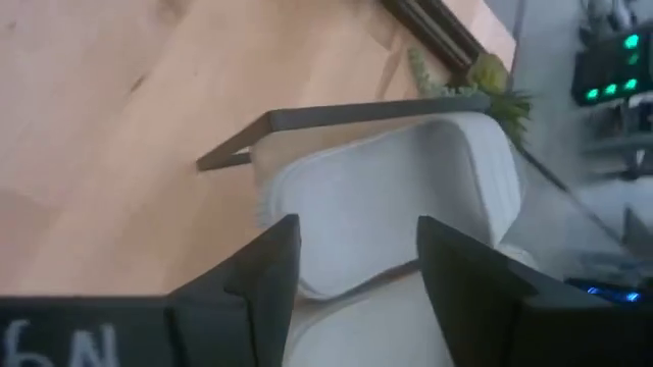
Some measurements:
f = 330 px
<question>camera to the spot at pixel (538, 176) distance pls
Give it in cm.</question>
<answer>about 236 centimeters</answer>
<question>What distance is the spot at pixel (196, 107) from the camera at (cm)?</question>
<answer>about 32 centimeters</answer>
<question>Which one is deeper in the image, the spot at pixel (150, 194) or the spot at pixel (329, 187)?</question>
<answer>the spot at pixel (150, 194)</answer>
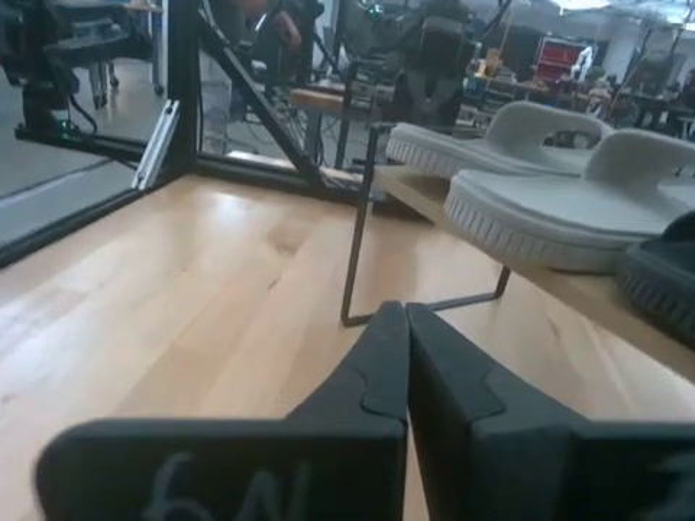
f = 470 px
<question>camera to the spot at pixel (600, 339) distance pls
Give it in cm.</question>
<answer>about 47 centimeters</answer>
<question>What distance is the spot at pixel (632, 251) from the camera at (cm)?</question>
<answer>about 20 centimeters</answer>
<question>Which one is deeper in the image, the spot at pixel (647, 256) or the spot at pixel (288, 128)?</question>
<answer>the spot at pixel (288, 128)</answer>
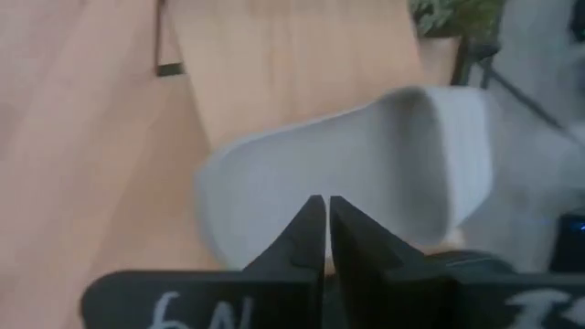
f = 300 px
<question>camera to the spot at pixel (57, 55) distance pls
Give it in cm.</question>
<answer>about 26 centimeters</answer>
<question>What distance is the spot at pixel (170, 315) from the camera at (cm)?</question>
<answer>about 4 centimeters</answer>
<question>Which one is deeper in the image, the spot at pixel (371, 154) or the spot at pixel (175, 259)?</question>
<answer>the spot at pixel (175, 259)</answer>
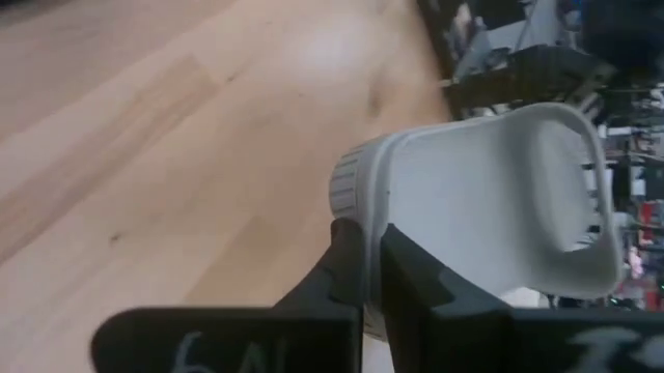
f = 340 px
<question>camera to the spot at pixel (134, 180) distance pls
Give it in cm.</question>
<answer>about 22 centimeters</answer>
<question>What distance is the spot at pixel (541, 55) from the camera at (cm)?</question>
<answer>about 48 centimeters</answer>
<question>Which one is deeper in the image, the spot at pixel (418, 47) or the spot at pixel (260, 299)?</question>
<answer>the spot at pixel (418, 47)</answer>
